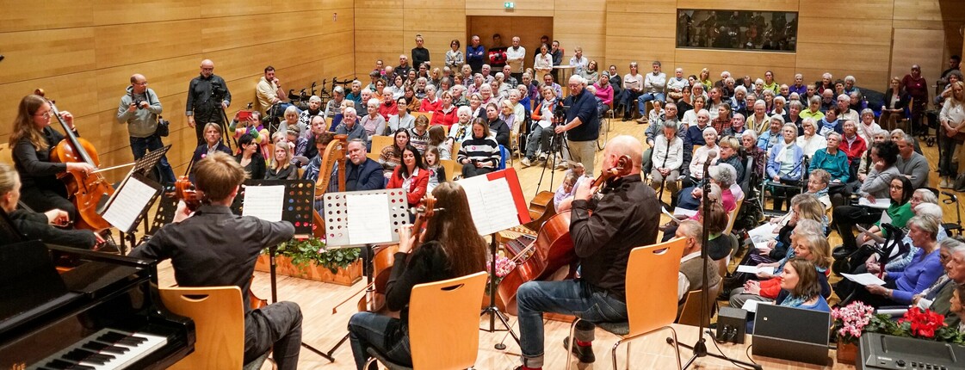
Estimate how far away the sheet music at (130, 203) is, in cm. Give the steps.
Edges: (148, 178), (113, 227)
Real size: about 30.7 cm
Size in the image = sqrt((148 - 113)^2 + (227 - 178)^2) = 60 px
Focal length: about 850 px
Distance = focal length * real size / size in the image = 850 * 30.7 / 60 = 434.9 cm
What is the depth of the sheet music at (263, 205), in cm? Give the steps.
Edges: (242, 203), (283, 203)
Real size: about 20.5 cm
Size in the image = 283 - 242 = 41 px
Distance = focal length * real size / size in the image = 850 * 20.5 / 41 = 425.0 cm
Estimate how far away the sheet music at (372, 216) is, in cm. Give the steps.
Edges: (371, 193), (371, 244)
Real size: about 25.6 cm
Size in the image = 244 - 193 = 51 px
Distance = focal length * real size / size in the image = 850 * 25.6 / 51 = 426.7 cm
